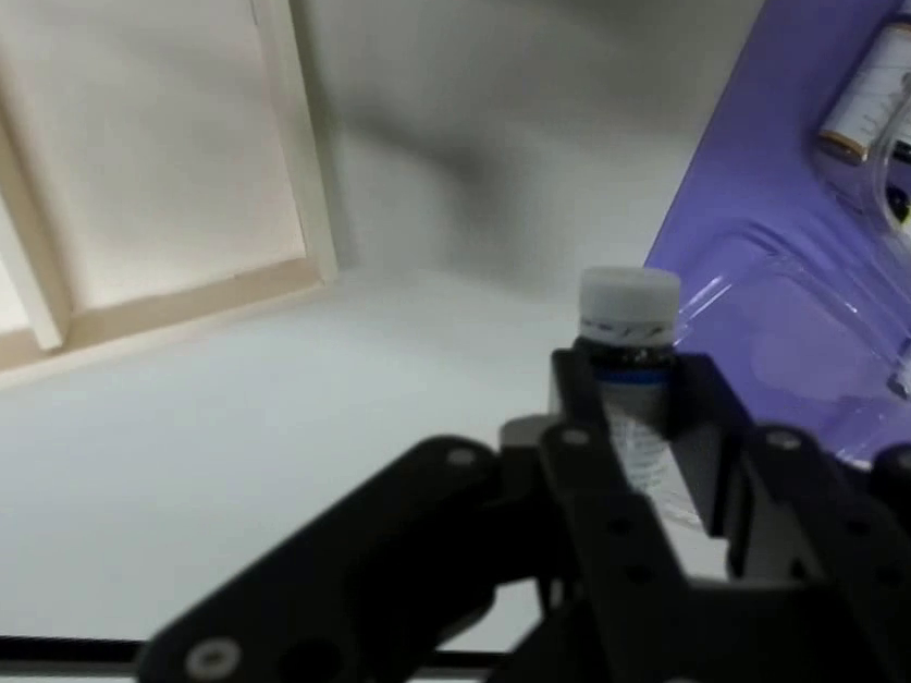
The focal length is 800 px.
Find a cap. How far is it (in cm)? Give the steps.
Position in the image: (630, 294)
Edge pixels: (579, 306), (678, 306)
Apparent size = 678 - 579 = 99 px
Physical size: about 2.1 cm
Depth = focal length * physical size / apparent size = 800 * 2.1 / 99 = 17.0 cm
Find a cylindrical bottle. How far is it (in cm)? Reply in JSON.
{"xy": [858, 120], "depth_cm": 35.3}
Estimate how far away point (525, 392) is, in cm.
36.7
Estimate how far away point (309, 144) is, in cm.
27.8
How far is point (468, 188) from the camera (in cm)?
31.3
